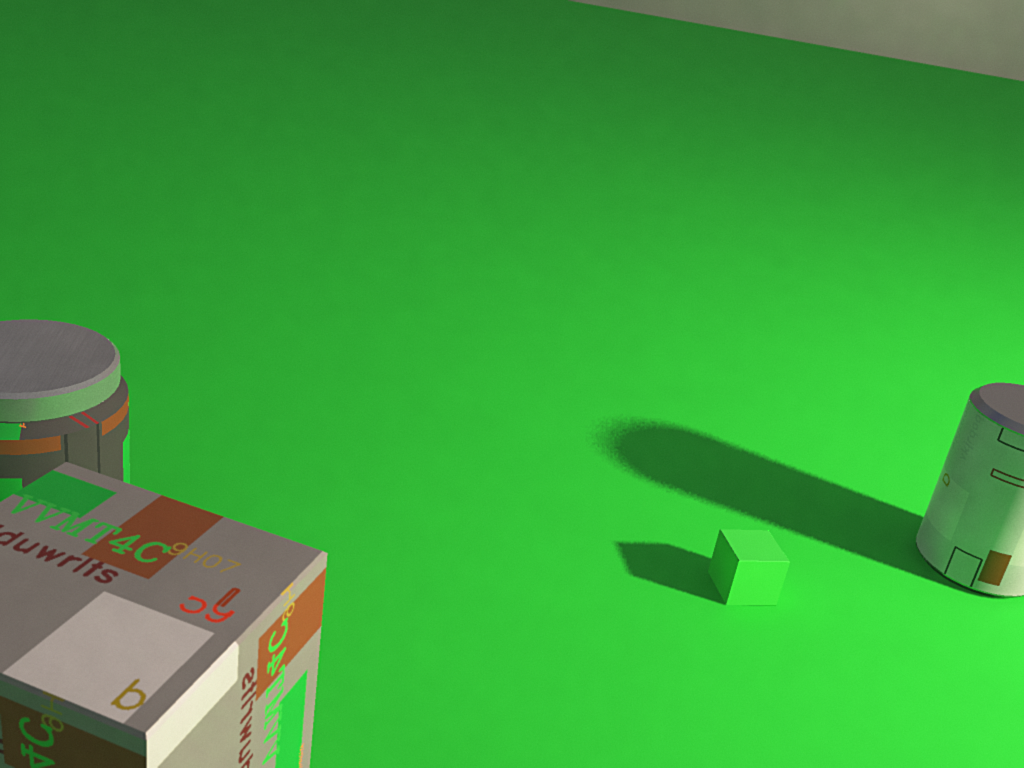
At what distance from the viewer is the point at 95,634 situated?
19.8 cm

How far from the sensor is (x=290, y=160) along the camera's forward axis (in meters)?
1.244

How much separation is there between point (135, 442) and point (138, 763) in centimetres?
48.3

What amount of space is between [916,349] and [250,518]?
0.665 m

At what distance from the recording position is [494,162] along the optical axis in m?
1.378

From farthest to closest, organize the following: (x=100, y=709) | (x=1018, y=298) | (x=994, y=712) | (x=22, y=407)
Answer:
(x=1018, y=298) → (x=994, y=712) → (x=22, y=407) → (x=100, y=709)

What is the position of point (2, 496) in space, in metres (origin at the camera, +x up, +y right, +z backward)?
(-0.049, -0.224, -0.460)

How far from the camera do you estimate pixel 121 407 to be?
487 mm

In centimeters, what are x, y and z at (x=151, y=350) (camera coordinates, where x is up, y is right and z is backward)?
(2.4, -25.7, -74.7)

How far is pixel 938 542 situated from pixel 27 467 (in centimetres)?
50.1

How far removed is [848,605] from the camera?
0.590 m

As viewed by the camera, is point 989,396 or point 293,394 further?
point 293,394

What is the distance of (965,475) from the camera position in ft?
1.987

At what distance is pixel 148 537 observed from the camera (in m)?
0.227

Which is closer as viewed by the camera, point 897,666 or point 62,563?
point 62,563

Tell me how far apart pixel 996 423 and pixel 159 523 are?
496 millimetres

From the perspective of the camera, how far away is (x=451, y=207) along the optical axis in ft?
3.831
